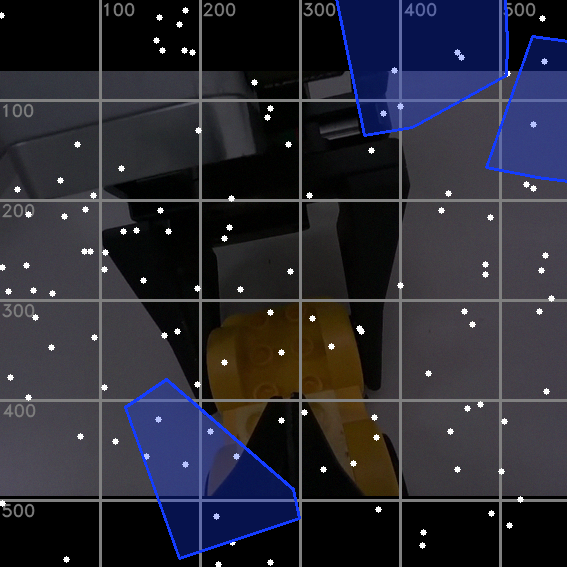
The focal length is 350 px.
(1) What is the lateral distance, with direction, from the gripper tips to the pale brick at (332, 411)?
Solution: Right: 1.4 cm.
